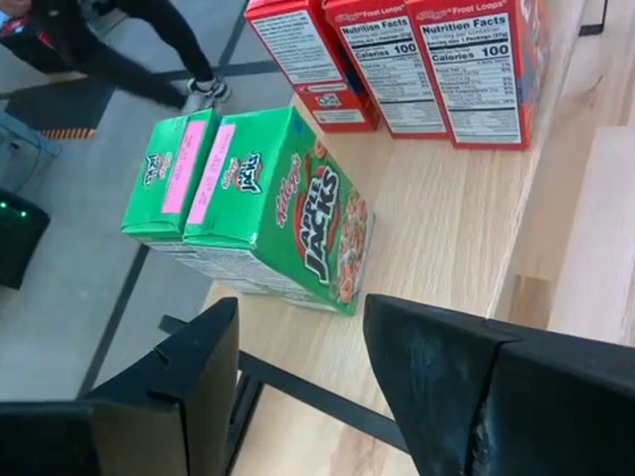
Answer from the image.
Prompt: In the picture, would the green cereal box at (281,220) be moved right or left to get to the small red box at (482,37)?
Response: Right.

Prompt: If the small red box at (482,37) is your reference, is the green cereal box at (281,220) up or down in this image?
Response: Down.

Prompt: Would moving the gripper ahead by 20 cm carry its fingertips past the small red box at (482,37)?
Response: Yes.

